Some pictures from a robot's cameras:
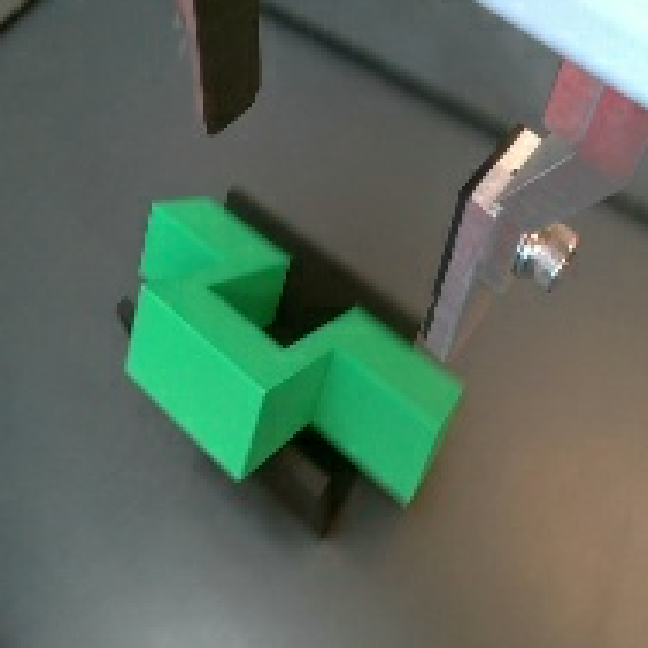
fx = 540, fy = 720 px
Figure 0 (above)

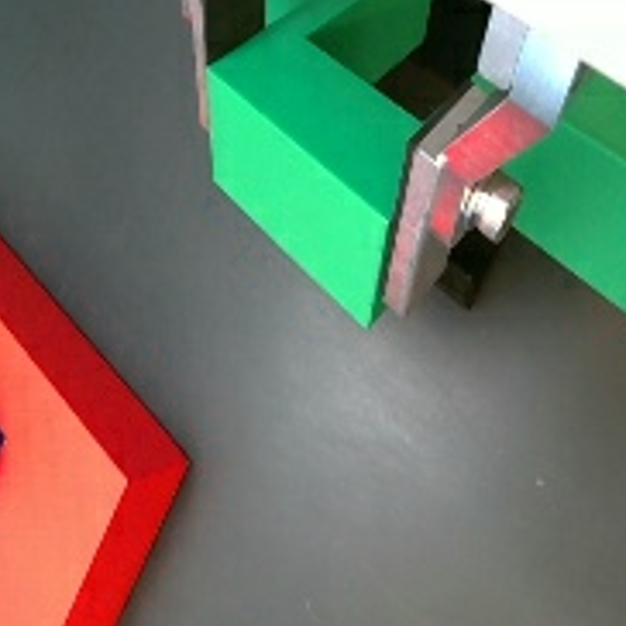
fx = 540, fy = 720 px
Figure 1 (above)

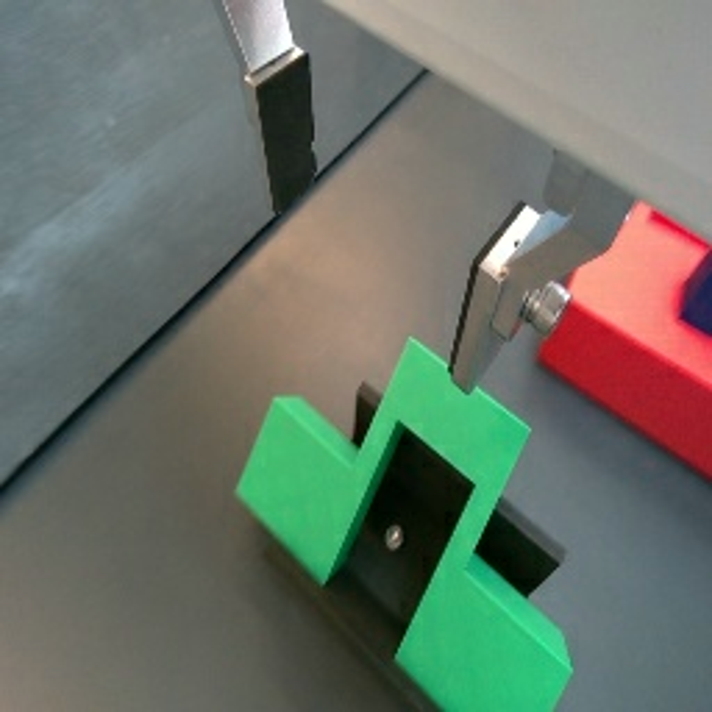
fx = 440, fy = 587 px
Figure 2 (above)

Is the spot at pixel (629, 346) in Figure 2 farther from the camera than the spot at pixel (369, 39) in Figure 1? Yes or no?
Yes

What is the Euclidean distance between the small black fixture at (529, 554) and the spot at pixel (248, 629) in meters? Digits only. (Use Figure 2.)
0.148

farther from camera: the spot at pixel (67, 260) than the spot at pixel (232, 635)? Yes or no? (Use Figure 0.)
Yes

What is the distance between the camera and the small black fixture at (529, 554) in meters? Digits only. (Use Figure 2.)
0.215

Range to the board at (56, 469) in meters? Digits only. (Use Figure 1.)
0.230

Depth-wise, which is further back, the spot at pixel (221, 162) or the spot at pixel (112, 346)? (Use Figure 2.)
spot at pixel (221, 162)

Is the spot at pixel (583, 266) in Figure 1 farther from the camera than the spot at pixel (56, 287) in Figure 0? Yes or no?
No

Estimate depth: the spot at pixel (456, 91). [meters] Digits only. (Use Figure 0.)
0.372

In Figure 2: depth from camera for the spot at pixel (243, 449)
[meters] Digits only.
0.276

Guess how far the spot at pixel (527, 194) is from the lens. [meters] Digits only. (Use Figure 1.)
0.168

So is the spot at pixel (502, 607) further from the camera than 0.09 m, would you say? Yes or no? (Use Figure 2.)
Yes

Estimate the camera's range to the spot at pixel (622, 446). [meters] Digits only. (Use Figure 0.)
0.278

